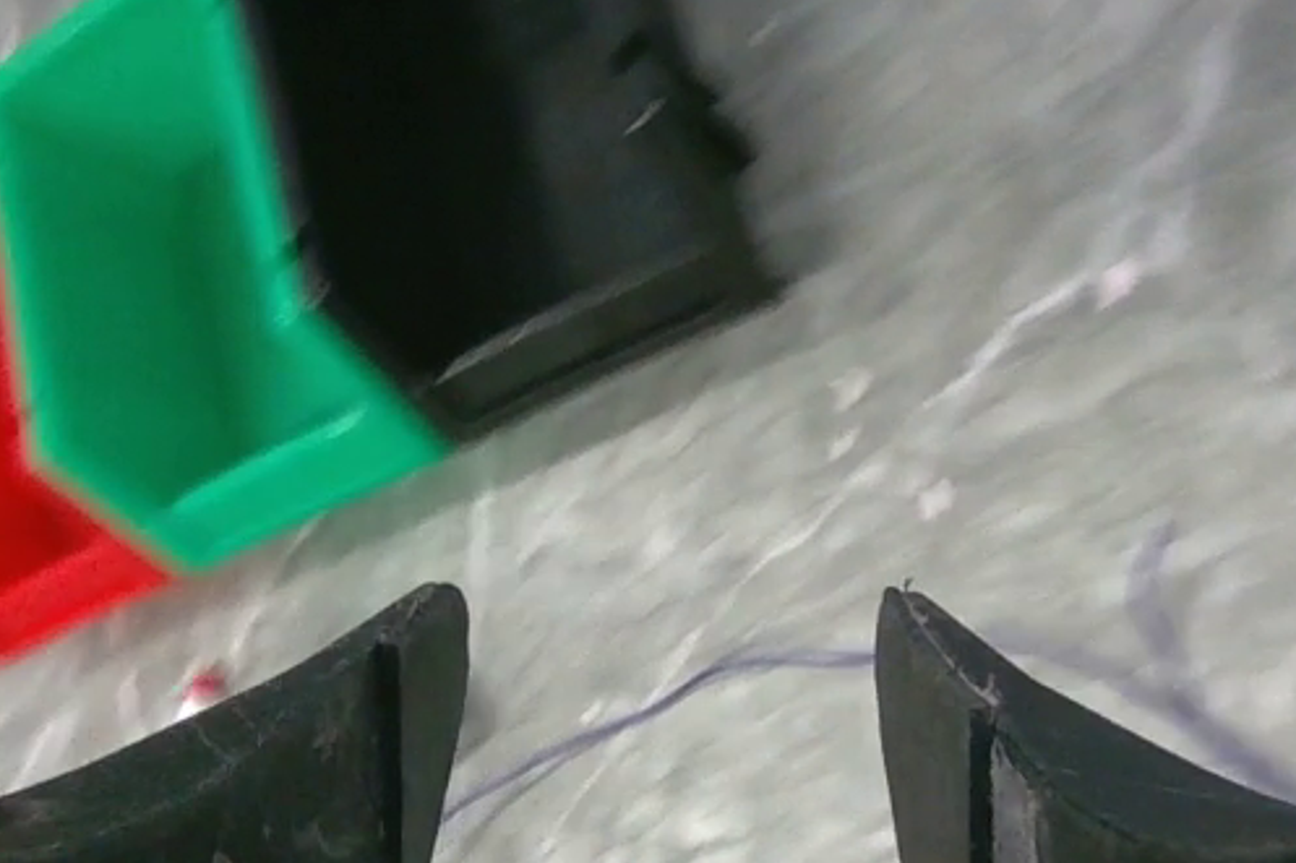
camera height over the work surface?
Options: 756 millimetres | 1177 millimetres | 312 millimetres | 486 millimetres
312 millimetres
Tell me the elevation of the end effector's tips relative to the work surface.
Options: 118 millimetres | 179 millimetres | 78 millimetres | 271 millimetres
179 millimetres
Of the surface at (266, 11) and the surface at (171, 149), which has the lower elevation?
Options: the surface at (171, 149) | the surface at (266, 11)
the surface at (171, 149)
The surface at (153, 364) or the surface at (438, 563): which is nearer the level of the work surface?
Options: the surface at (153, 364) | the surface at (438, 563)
the surface at (438, 563)
